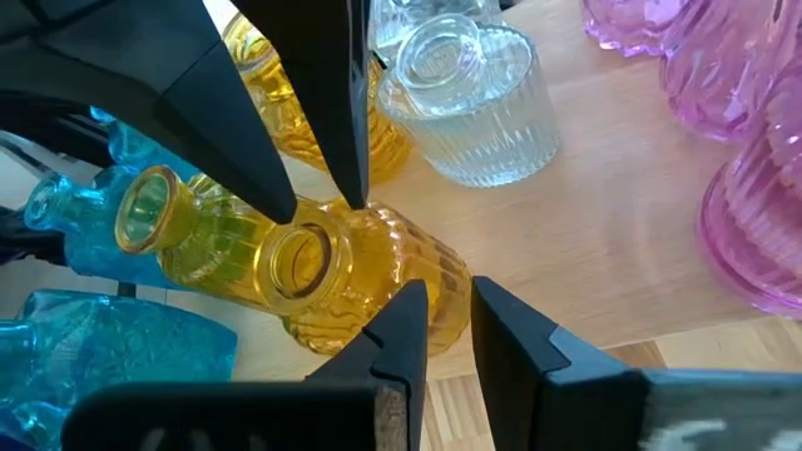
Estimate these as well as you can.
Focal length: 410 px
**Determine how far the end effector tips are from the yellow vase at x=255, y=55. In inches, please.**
Approx. 5.5 in.

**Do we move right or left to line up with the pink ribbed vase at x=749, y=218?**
Right.

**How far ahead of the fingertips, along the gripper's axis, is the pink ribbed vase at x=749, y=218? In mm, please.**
Approx. 13 mm.

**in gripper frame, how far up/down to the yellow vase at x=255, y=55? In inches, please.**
2.5 in up.

